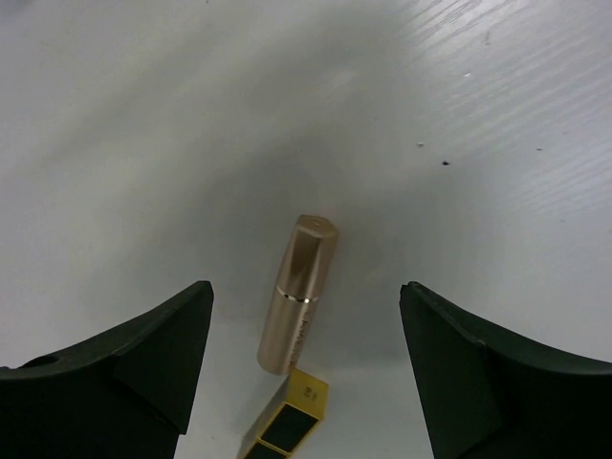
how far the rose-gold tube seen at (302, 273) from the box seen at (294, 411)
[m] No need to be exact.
0.08
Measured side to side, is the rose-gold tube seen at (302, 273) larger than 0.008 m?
Yes.
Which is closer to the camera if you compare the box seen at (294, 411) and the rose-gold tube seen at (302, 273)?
rose-gold tube
